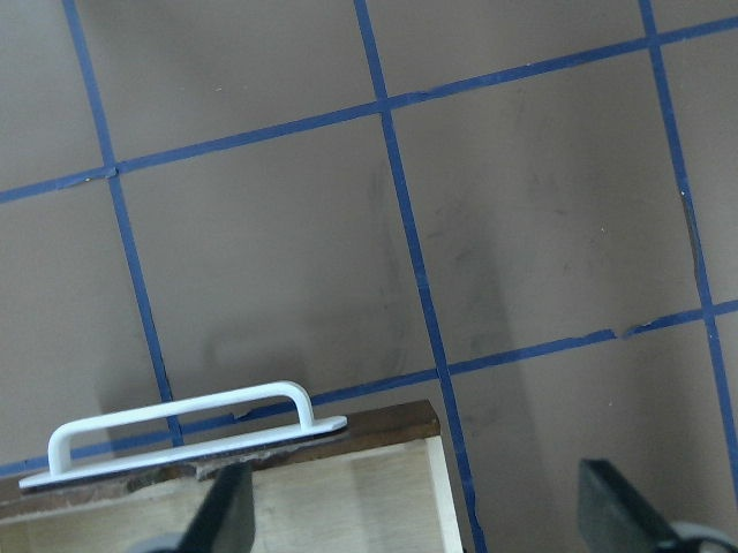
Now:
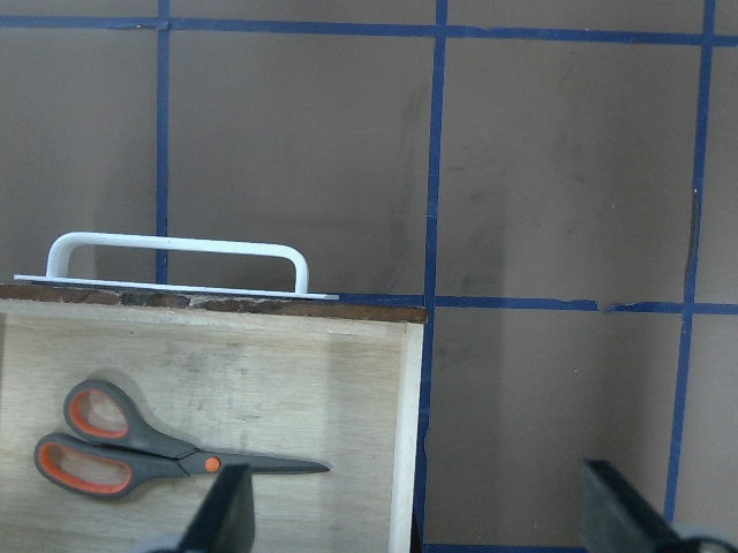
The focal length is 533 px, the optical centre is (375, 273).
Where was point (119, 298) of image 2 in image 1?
[125, 489]
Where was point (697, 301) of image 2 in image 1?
[715, 302]
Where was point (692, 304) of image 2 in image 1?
[711, 307]
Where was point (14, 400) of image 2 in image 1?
out of view
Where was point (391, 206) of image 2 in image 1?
[380, 288]
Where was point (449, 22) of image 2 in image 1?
[389, 94]
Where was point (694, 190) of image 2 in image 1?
[682, 193]
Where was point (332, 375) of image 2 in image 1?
[361, 492]
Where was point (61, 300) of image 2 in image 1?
[68, 504]
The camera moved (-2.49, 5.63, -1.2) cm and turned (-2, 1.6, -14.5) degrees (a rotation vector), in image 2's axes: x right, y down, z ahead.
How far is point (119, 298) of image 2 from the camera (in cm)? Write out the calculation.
In image 1: (125, 489)
Lens distortion: small
Corrected for the turn = (125, 489) rotated by (2, -1.6, 14.5) degrees = (65, 400)
Shift in y = 400 - 298 = 102 px
Pixels from centre = 400 - 273 = 127 px
Depth = (focal length × move down - pixels from centre × move ahead) / shift = (533 × 5.63 - 127 × (-1.2)) / 102 = (3000.79 - (-152.4)) / 102 = 3153.19 / 102 = 30.9 cm
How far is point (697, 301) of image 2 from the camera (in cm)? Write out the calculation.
In image 1: (715, 302)
Lens distortion: small
Corrected for the turn = (715, 302) rotated by (2, -1.6, 14.5) degrees = (678, 364)
Shift in y = 364 - 301 = 63 px
Pixels from centre = 364 - 273 = 91 px
Depth = (focal length × move down - pixels from centre × move ahead) / shift = (533 × 5.63 - 91 × (-1.2)) / 63 = (3000.79 - (-109.2)) / 63 = 3109.99 / 63 = 49.4 cm
